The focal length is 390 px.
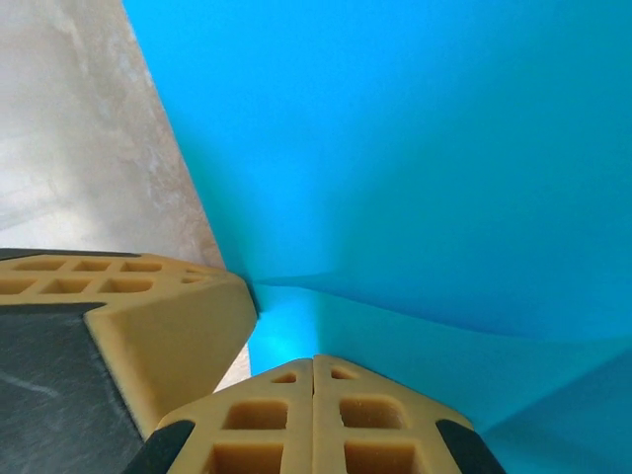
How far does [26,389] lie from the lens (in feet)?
0.228

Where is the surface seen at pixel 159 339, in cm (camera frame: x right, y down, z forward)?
(-3.1, 2.1, 7.8)

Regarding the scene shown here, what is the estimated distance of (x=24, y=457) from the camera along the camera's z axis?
0.072 m

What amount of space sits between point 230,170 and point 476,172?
0.179 ft

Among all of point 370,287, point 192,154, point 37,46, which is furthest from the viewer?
point 37,46

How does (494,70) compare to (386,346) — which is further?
(386,346)

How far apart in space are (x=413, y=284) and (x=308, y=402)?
28 millimetres

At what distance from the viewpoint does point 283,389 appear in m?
0.074

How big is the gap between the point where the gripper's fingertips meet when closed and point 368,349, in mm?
19

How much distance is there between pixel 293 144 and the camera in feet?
0.241

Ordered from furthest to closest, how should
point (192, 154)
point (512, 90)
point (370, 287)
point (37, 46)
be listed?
point (37, 46)
point (192, 154)
point (370, 287)
point (512, 90)

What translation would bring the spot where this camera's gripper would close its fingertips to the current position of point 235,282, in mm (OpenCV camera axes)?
(-20, -22, 4)

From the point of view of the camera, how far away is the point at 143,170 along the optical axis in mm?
117

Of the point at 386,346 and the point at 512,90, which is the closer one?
the point at 512,90

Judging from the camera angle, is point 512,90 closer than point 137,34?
Yes

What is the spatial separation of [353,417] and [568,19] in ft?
0.226

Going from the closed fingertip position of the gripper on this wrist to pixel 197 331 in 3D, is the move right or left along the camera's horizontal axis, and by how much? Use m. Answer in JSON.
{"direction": "left", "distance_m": 0.027}

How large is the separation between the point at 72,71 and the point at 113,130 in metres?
0.023

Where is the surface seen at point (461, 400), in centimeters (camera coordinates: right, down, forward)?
(2.6, 3.0, 6.9)

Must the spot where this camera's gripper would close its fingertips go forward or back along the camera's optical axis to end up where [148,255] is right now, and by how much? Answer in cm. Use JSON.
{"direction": "forward", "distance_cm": 2.4}

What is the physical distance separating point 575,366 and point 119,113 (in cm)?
12.3

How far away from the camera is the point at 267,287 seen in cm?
9.8

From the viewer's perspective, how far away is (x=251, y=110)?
77 millimetres

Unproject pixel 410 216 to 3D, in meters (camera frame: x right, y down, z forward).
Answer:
(0.016, -0.003, 0.063)

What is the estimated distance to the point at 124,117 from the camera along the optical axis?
111mm

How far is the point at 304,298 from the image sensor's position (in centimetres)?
9.0
